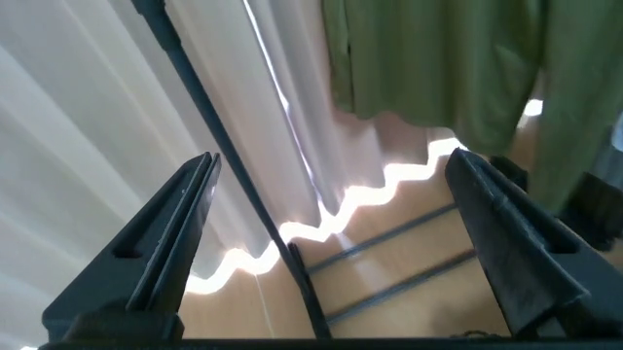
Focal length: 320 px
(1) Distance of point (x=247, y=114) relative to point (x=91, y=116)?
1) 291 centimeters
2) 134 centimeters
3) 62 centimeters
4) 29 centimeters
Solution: 4)
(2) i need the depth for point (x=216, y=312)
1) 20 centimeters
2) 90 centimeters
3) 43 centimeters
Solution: 2)
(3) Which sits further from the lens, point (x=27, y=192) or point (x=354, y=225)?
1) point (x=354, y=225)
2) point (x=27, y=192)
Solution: 1)
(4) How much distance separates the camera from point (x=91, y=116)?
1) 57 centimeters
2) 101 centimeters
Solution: 1)
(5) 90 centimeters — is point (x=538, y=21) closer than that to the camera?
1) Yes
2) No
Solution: 1)
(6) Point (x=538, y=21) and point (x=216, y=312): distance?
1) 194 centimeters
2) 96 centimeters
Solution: 2)
